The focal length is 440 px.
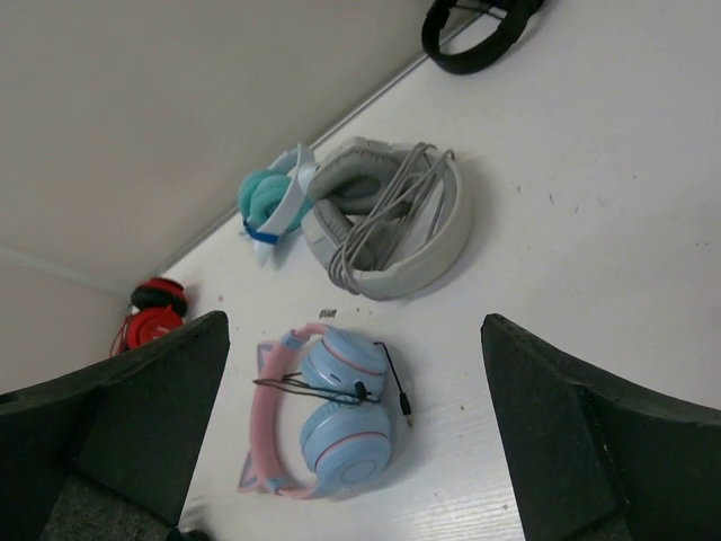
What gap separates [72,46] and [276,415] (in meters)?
0.562

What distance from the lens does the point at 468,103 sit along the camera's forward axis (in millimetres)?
538

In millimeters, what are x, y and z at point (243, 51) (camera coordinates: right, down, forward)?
(-181, -309, 629)

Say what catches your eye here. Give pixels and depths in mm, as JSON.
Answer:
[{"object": "plug", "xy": [403, 411], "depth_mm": 408}, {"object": "headphones", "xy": [338, 428], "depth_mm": 367}]

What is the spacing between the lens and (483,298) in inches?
16.34

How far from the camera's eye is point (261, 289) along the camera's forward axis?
0.657 meters

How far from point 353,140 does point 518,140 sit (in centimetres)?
17.8

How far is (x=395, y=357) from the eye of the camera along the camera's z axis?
451 millimetres

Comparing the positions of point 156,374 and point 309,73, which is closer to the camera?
point 156,374

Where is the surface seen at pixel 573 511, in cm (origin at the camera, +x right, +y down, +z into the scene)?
(3.8, 4.6, 8.3)

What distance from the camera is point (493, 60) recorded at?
53.4cm

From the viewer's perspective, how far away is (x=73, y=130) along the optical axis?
2.269 feet

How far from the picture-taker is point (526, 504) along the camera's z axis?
0.108 meters

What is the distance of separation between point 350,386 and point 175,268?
24.92 inches

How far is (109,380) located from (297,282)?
523mm

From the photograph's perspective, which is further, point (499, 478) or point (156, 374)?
point (499, 478)

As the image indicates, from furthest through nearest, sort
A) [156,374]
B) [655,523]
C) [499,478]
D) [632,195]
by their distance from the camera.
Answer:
[632,195] > [499,478] > [156,374] > [655,523]

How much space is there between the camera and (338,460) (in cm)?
36.3
